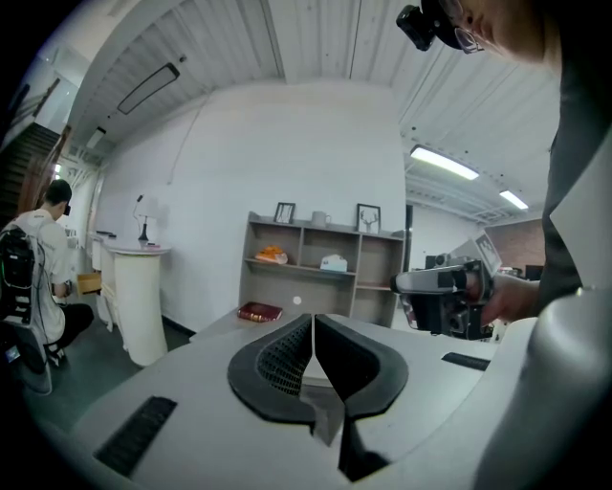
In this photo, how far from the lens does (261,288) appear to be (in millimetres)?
873

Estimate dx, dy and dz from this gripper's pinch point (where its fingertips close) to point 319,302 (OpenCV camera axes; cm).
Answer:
(5.2, 30.3, 74.2)

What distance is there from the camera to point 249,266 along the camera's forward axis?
32.47 inches

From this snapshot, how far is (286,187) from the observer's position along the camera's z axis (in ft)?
2.95

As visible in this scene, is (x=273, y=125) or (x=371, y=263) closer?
(x=371, y=263)

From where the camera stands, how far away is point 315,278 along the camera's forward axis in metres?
0.86

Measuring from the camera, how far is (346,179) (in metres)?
0.88

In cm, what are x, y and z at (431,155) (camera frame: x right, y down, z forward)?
(147.2, -108.5, 127.4)

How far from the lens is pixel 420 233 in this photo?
10.454 feet

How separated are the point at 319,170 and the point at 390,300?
92.4 centimetres

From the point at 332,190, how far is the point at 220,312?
1.13m

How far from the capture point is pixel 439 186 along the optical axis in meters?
2.39

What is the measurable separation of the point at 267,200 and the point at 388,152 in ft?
3.09

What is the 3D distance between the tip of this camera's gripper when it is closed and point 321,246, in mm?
763

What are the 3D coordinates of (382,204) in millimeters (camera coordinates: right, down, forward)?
(466, -264, 863)

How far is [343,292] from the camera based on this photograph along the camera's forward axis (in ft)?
2.78

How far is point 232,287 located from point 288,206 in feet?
2.12

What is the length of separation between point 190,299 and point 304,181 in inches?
47.54

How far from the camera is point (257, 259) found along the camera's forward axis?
753 millimetres

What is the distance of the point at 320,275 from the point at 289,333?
0.80 m

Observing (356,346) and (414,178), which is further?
(414,178)

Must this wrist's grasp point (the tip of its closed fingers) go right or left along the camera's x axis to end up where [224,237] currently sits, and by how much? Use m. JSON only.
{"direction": "left", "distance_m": 0.592}

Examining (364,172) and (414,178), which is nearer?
(364,172)

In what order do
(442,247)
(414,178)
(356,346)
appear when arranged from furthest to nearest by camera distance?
(442,247) → (414,178) → (356,346)

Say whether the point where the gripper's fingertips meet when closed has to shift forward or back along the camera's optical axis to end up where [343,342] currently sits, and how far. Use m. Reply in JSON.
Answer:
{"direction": "back", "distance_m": 0.037}

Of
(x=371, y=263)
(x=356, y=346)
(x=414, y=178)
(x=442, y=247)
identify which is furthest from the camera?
(x=442, y=247)

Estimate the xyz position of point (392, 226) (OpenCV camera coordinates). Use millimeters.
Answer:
(528, -119, 851)
